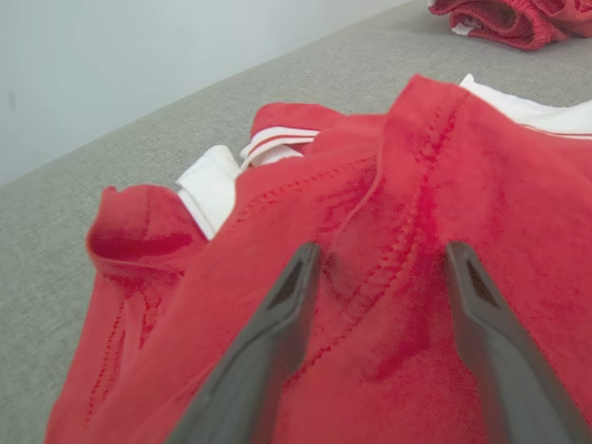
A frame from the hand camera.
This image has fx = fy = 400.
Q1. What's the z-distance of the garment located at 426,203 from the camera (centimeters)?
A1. 10.5 cm

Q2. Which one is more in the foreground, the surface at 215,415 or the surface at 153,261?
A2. The surface at 215,415

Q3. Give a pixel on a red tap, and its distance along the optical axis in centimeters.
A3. Red tap not visible

